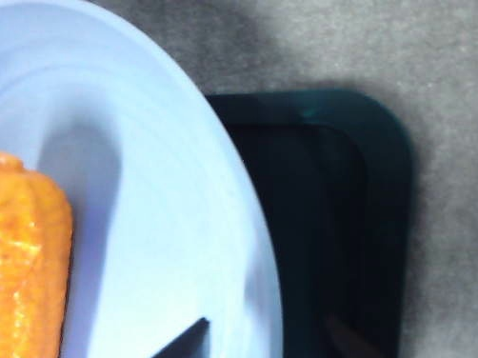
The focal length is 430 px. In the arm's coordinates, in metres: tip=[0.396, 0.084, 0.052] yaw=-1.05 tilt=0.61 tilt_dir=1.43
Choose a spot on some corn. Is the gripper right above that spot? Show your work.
Corn: at (6, 306)
Going straight down, the gripper lands at: (269, 330)
Error right in the image ≈ -0.084 m
Error up in the image ≈ 0.002 m
Image right, in the arm's axes = (cos(yaw), sin(yaw)) = (cos(-1.05), sin(-1.05)) = (0.498, -0.867)
Image up, in the arm's axes = (-sin(yaw), cos(yaw)) = (0.867, 0.498)
Move = error right * image right + error up * image up = -0.084 * (0.498, -0.867) + 0.002 * (0.867, 0.498) = (-0.040, 0.074) m
New position = tip + move = (0.396, 0.084) + (-0.040, 0.074) = (0.356, 0.158) m
Distance to move = sqrt((-0.040)^2 + 0.074^2) = 0.084 m
Lined up (within 0.02 m)? 0.084 >= 0.02, so no
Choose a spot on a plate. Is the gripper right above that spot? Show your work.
Plate: at (172, 219)
Going straight down, the gripper lands at: (269, 330)
Error right in the image ≈ -0.045 m
Error up in the image ≈ 0.032 m
Image right, in the arm's axes = (cos(yaw), sin(yaw)) = (cos(-1.05), sin(-1.05)) = (0.498, -0.867)
Image up, in the arm's axes = (-sin(yaw), cos(yaw)) = (0.867, 0.498)
Move = error right * image right + error up * image up = -0.045 * (0.498, -0.867) + 0.032 * (0.867, 0.498) = (0.005, 0.055) m
New position = tip + move = (0.396, 0.084) + (0.005, 0.055) = (0.401, 0.139) m
Distance to move = sqrt(0.005^2 + 0.055^2) = 0.055 m
Lined up (within 0.02 m)? 0.055 >= 0.02, so no
